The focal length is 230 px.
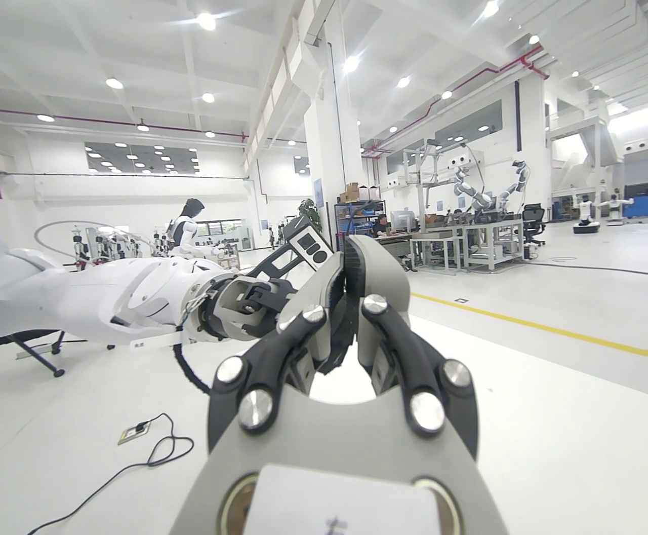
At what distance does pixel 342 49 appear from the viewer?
4.636m

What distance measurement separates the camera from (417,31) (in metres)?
4.580

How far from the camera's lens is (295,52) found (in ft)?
14.842

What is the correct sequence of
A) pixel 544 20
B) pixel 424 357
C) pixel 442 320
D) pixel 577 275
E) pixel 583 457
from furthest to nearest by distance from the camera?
pixel 544 20 → pixel 577 275 → pixel 442 320 → pixel 583 457 → pixel 424 357

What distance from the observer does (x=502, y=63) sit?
513.6cm

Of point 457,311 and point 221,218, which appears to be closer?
point 457,311

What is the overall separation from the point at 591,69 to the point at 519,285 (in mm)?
5601

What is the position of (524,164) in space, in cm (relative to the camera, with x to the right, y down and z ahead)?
(287.6, -135.8, 358.7)

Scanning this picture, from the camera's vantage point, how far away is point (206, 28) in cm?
446.6

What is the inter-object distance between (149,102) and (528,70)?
378.37 inches

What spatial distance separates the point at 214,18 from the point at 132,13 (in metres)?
1.340

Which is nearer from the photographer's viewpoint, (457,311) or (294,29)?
(457,311)

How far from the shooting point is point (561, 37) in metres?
4.184

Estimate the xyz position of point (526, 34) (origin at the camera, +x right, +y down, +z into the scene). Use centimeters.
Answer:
(379.7, -447.2, 465.6)

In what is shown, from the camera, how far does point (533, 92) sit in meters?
5.698

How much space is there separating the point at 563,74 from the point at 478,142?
6.949 feet

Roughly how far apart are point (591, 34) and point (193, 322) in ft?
23.684

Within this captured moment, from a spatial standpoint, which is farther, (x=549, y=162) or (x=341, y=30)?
(x=549, y=162)

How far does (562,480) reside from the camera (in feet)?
0.912

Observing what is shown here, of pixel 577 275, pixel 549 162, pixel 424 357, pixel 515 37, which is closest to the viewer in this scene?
pixel 424 357

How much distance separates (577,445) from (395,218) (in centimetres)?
436.8

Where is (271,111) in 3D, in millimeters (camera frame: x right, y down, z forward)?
(-1894, -3670, 5936)

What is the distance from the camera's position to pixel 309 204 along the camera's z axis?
549.6cm
